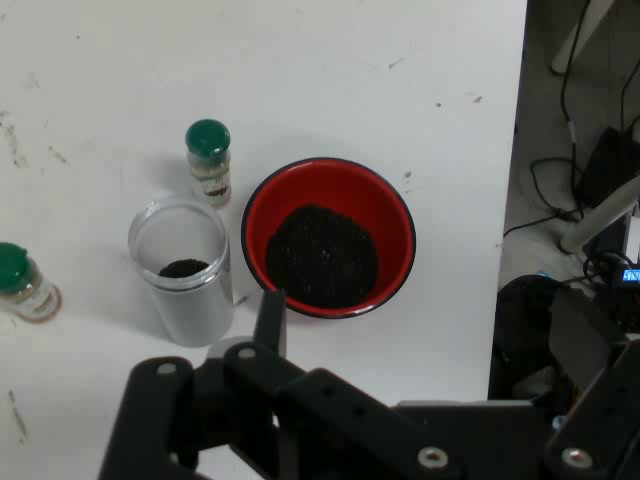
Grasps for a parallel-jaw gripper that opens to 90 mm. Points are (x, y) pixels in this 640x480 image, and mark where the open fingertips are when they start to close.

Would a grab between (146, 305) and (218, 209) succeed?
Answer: Yes

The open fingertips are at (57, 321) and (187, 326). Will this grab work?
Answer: No

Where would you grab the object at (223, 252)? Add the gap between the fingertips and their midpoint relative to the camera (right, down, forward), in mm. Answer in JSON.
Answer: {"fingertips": [[119, 270], [243, 239]], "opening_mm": 83, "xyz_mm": [-93, 11, 410]}

